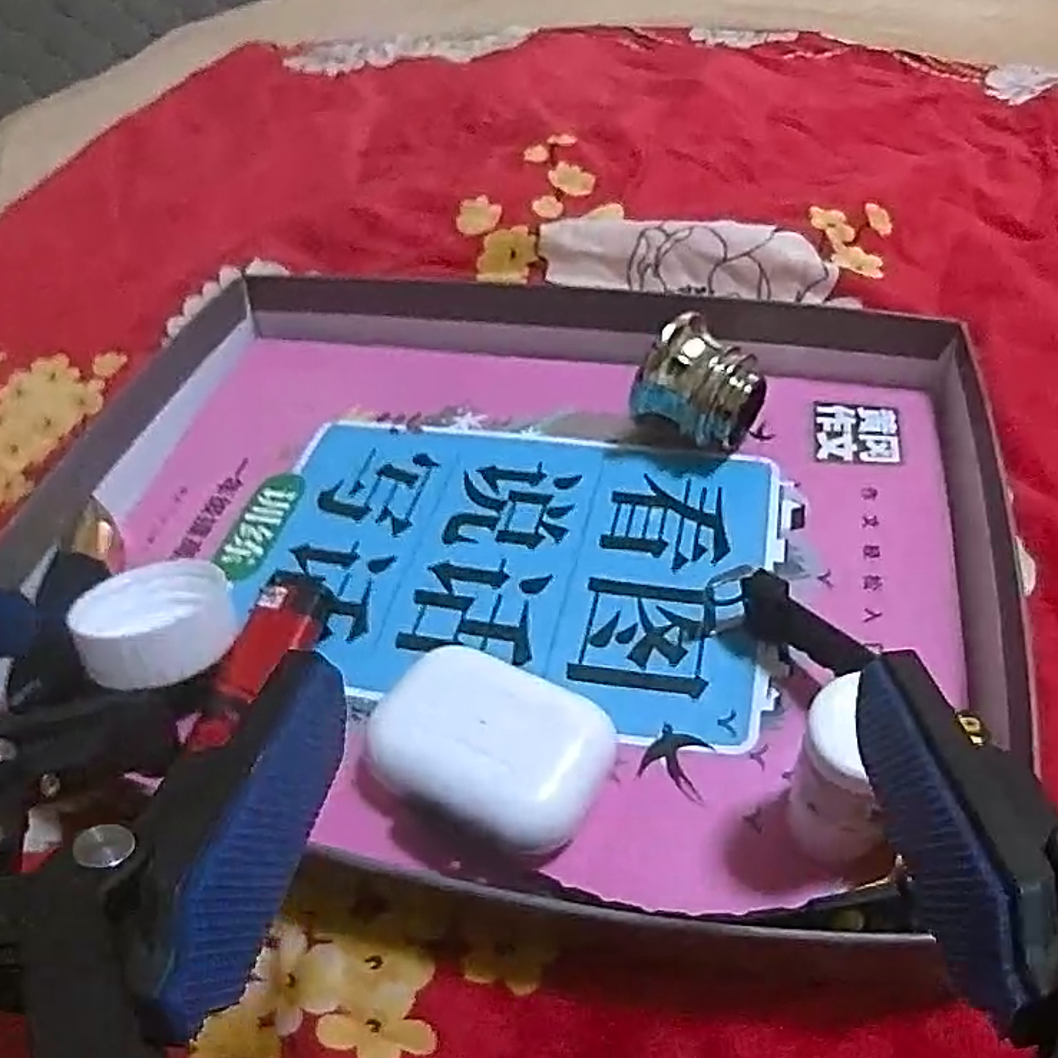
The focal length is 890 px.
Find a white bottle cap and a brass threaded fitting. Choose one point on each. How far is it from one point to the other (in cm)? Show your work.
White bottle cap: pixel (149, 625), depth ~ 21.1 cm
Brass threaded fitting: pixel (696, 382), depth ~ 28.3 cm
Gap across the image ~ 16.5 cm
Depth gap = 28.3 - 21.1 = 7.2 cm
Distance = sqrt(gap across the image**2 + depth gap**2) = sqrt(16.5**2 + 7.2**2) = 18.0 cm
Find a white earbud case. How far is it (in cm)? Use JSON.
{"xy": [491, 747], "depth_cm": 19.5}
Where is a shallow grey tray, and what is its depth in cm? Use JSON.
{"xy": [992, 482], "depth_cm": 24.8}
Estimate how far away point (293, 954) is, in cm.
17.9
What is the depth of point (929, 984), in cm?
16.0
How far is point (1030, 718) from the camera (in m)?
0.179
